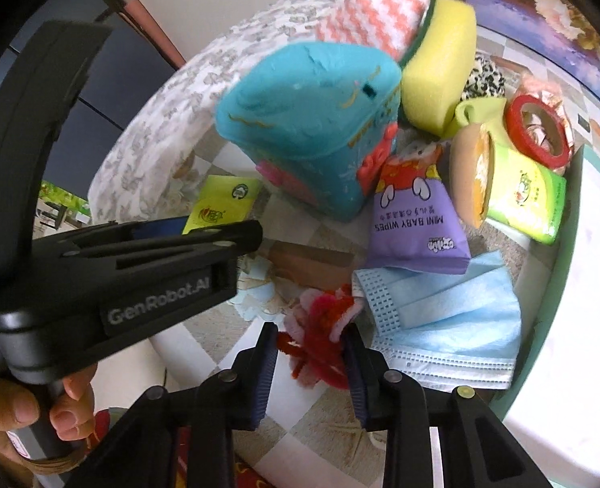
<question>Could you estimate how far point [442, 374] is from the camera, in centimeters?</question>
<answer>Depth: 10 cm.</answer>
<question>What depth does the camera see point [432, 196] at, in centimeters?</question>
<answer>Approximately 10 cm.</answer>
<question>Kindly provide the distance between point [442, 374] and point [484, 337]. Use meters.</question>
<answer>That's roughly 0.03 m.</answer>
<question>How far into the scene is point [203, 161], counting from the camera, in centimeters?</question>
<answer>Estimated at 22 cm.</answer>
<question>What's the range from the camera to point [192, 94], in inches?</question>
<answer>It's 12 in away.</answer>
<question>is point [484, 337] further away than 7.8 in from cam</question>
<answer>No</answer>
